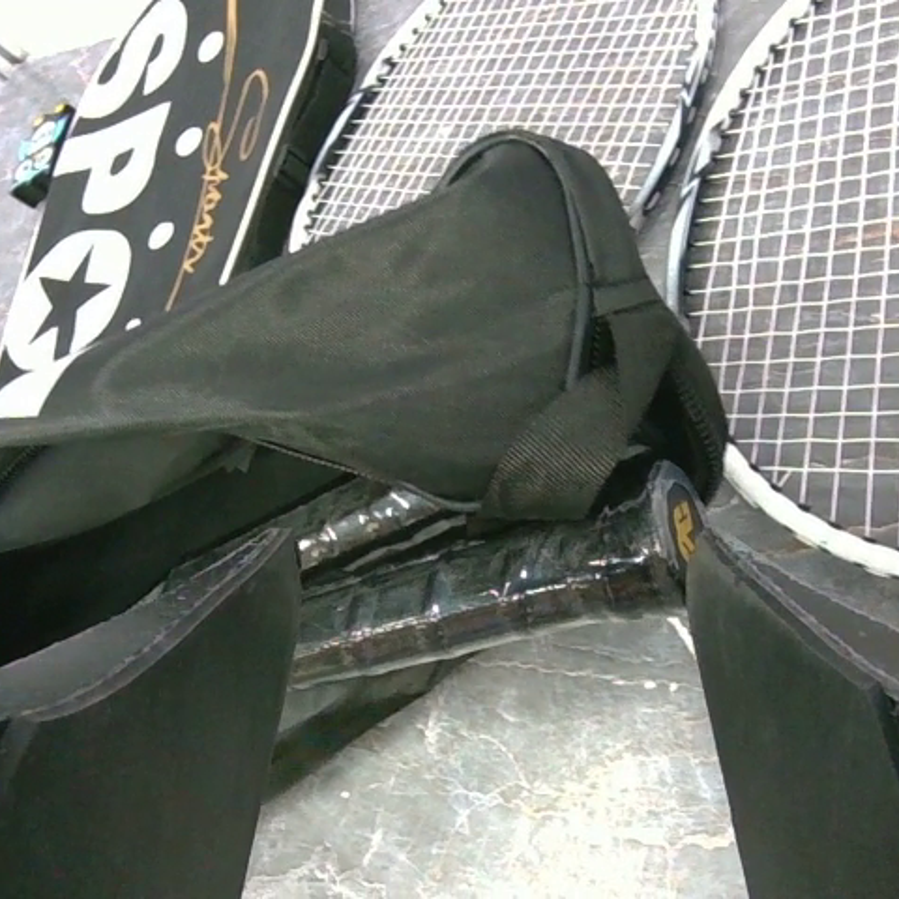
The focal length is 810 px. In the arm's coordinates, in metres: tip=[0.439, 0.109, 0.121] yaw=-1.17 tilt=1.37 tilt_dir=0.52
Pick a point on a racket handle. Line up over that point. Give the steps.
Racket handle: pixel (540, 579)
Spot straight below the gripper: (540, 573)
Error right in the image ≈ 0.001 m
Error up in the image ≈ -0.001 m
Image right, in the arm's axes = (cos(yaw), sin(yaw)) = (cos(-1.17), sin(-1.17)) = (0.390, -0.921)
Image up, in the arm's axes = (-sin(yaw), cos(yaw)) = (0.921, 0.390)
Move = error right · image right + error up · image up = 0.001 · (0.390, -0.921) + (-0.001) · (0.921, 0.390) = (-0.001, -0.001) m
Goal = tip + move = (0.439, 0.109) + (-0.001, -0.001) = (0.438, 0.108) m
Distance to move = √((-0.001)² + (-0.001)²) = 0.001 m
Lined up before the move (within 0.02 m)? 0.001 < 0.02, so yes
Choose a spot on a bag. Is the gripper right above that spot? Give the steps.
Bag: pixel (452, 354)
Spot straight below the gripper: (540, 573)
Error right in the image ≈ -0.004 m
Error up in the image ≈ 0.037 m
Image right, in the arm's axes = (cos(yaw), sin(yaw)) = (cos(-1.17), sin(-1.17)) = (0.390, -0.921)
Image up, in the arm's axes = (-sin(yaw), cos(yaw)) = (0.921, 0.390)
Move = error right · image right + error up · image up = -0.004 · (0.390, -0.921) + 0.037 · (0.921, 0.390) = (0.033, 0.018) m
Goal = tip + move = (0.439, 0.109) + (0.033, 0.018) = (0.472, 0.127) m
Distance to move = √(0.033² + 0.018²) = 0.038 m
Lined up (within 0.02 m)? 0.038 ≥ 0.02, so no
